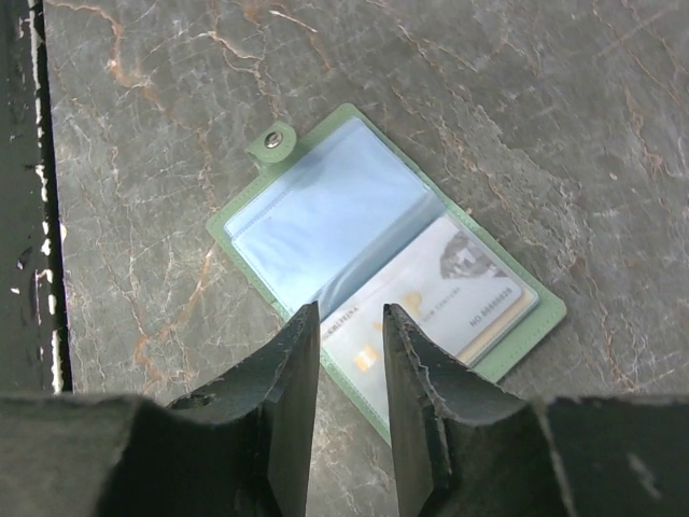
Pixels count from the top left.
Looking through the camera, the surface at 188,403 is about 2.9 in away.
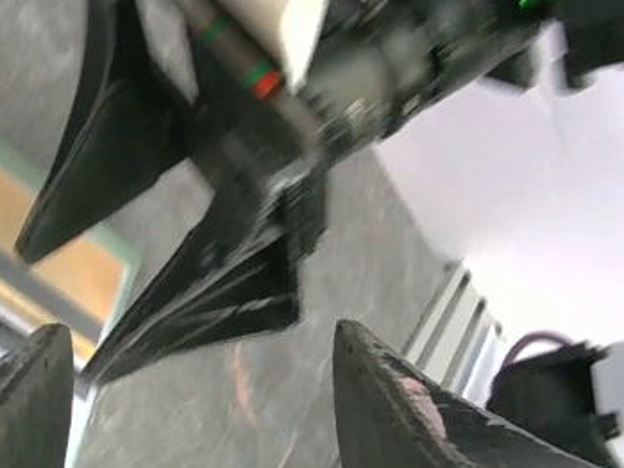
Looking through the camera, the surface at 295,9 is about 8.2 in away.
